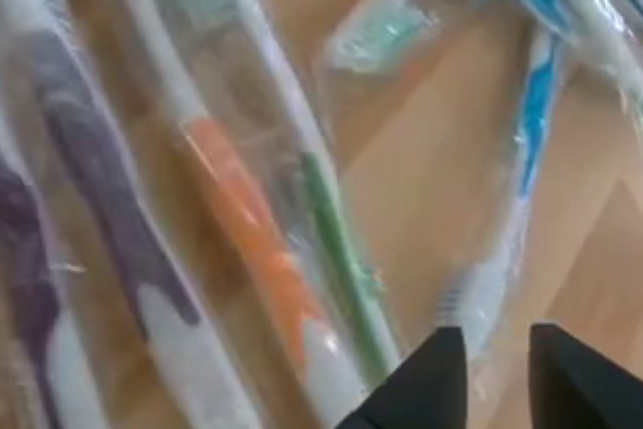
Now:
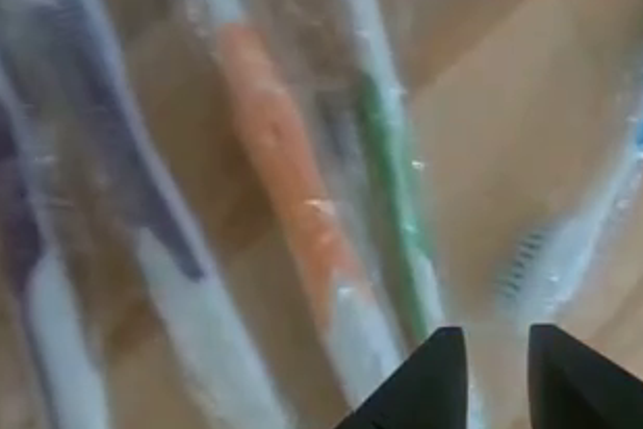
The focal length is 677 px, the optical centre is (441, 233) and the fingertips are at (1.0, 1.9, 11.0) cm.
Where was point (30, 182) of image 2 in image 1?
[48, 252]
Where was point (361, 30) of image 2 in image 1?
[298, 120]
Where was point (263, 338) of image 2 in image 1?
[252, 382]
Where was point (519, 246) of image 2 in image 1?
[443, 294]
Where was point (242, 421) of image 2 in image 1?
out of view
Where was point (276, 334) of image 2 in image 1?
[263, 378]
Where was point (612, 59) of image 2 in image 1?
[485, 134]
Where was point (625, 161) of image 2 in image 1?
[514, 209]
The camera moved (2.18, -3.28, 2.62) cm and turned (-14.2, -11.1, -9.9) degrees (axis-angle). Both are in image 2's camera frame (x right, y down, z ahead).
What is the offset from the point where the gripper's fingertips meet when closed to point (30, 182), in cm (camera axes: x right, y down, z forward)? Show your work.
In image 1: (48, 252)
Lens distortion: small
With the camera's turn undone = (48, 252) rotated by (14.2, 11.1, 9.9) degrees = (214, 34)
Disparity in x = 214 - 30 = 184 px
Pixels from centre = 214 - 441 = -227 px
Depth = (focal length * move right - pixels from centre * move ahead) / disparity = (677 * 2.18 - (-227) * 2.62) / 184 = (1475.86 - (-594.74)) / 184 = 2070.6 / 184 = 11.3 cm
Right of the camera = (x - centre x) * depth / focal length = (30 - 441) * 11.3 / 677 = -6.9 cm
Down from the camera = (y - centre y) * depth / focal length = (182 - 233) * 11.3 / 677 = -0.9 cm
Offset = (right, down, depth) - fingertips = (-6.9, -0.9, 11.3) - (1.0, 1.9, 11.0) = (-7.9, -2.8, 0.3) cm
Between the fingers? no
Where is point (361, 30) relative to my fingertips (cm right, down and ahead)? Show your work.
In image 1: (298, 120)
Lens distortion: small
With the camera's turn undone = (298, 120) rotated by (14.2, 11.1, 9.9) degrees = (463, -73)
Disparity in y = -73 - 30 = -103 px
Pixels from centre = -73 - 233 = -306 px
Depth = (focal length * move down - pixels from centre * move ahead) / disparity = (677 * (-3.28) - (-306) * 2.62) / (-103) = (-2220.56 - (-801.72)) / (-103) = -1418.84 / (-103) = 13.8 cm
Right of the camera = (x - centre x) * depth / focal length = (361 - 441) * 13.8 / 677 = -1.6 cm
Down from the camera = (y - centre y) * depth / focal length = (30 - 233) * 13.8 / 677 = -4.1 cm
Offset = (right, down, depth) - fingertips = (-1.6, -4.1, 13.8) - (1.0, 1.9, 11.0) = (-2.6, -6.0, 2.8) cm
Between the fingers? no
